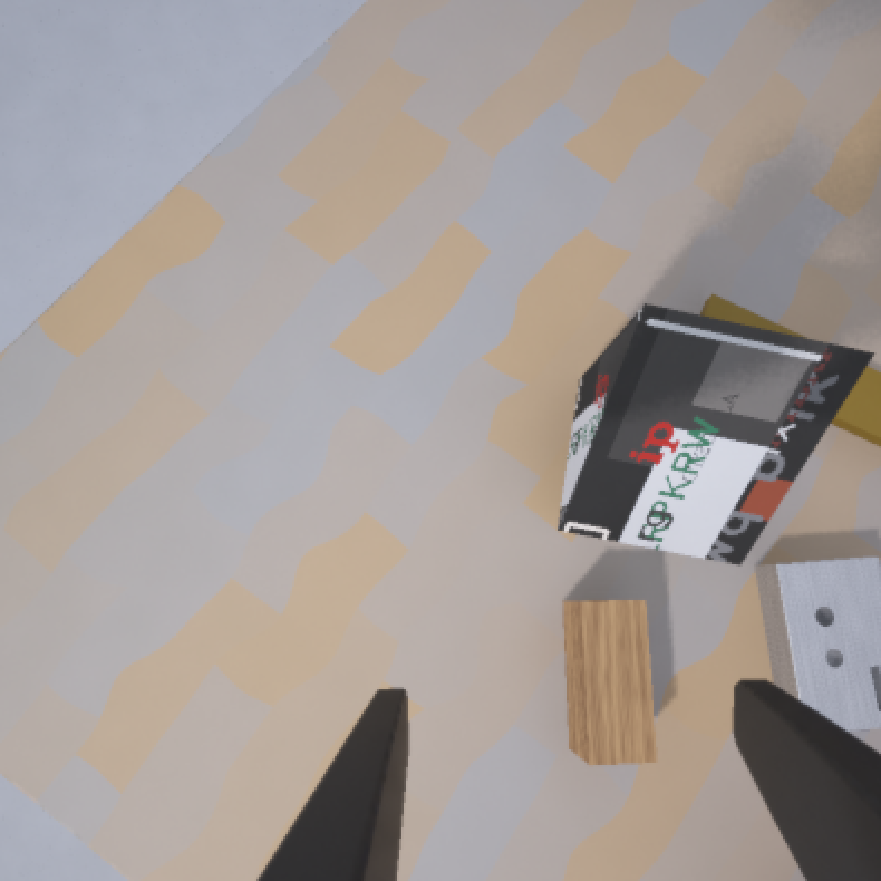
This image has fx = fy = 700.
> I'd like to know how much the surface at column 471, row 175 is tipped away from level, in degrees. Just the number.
0
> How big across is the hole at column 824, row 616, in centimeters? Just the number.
0.8
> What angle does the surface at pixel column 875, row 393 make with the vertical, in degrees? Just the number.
90
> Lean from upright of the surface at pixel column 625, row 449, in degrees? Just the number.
40
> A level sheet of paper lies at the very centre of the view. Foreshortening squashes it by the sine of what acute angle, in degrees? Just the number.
76
